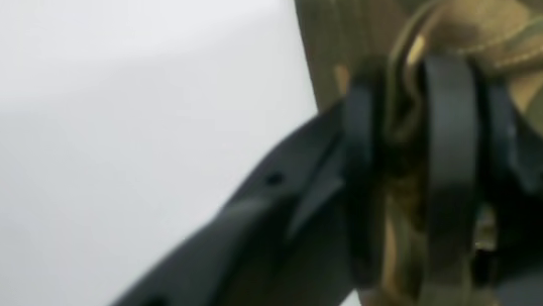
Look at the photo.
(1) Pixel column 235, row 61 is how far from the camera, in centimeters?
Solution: Roughly 18.3 centimeters from the viewpoint.
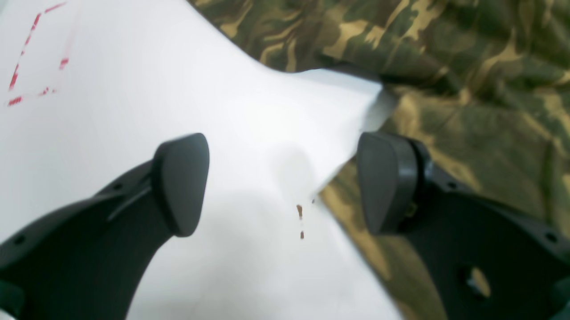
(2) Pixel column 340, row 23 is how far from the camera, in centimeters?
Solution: Roughly 19.8 centimeters from the viewpoint.
